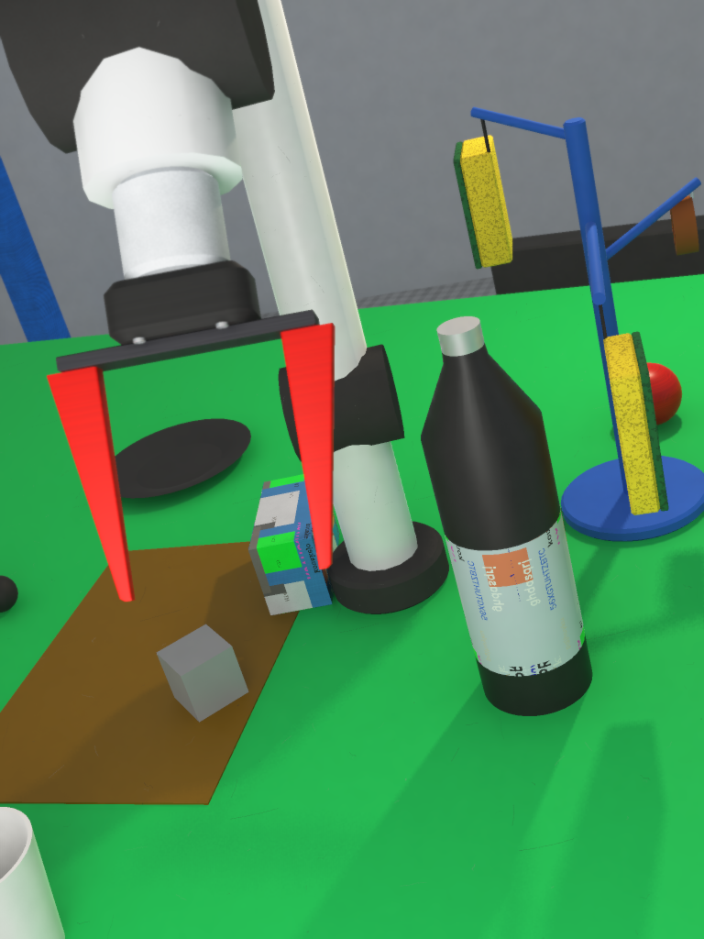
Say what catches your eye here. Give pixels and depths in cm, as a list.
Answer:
- bottle (504, 530): 82.7 cm
- plate (180, 457): 148.1 cm

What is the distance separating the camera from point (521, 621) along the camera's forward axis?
86.3 cm

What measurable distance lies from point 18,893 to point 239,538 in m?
0.549

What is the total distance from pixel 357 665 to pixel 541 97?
3.505 metres

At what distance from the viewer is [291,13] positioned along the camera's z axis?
4170mm

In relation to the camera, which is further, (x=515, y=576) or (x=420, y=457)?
(x=420, y=457)

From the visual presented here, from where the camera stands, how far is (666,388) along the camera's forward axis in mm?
1217

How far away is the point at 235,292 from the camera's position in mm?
462

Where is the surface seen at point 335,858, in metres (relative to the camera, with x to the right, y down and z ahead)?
(-0.012, 0.275, 0.828)

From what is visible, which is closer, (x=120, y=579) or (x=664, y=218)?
(x=120, y=579)

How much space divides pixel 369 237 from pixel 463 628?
11.994 feet

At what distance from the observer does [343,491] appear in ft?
3.421

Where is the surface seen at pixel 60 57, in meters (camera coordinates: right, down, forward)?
(-0.114, -0.160, 0.457)

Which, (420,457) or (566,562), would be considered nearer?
(566,562)

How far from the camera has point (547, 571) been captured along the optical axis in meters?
0.851

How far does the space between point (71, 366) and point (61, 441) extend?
119.7 centimetres

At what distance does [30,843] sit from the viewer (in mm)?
776

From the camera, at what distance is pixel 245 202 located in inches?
179.98
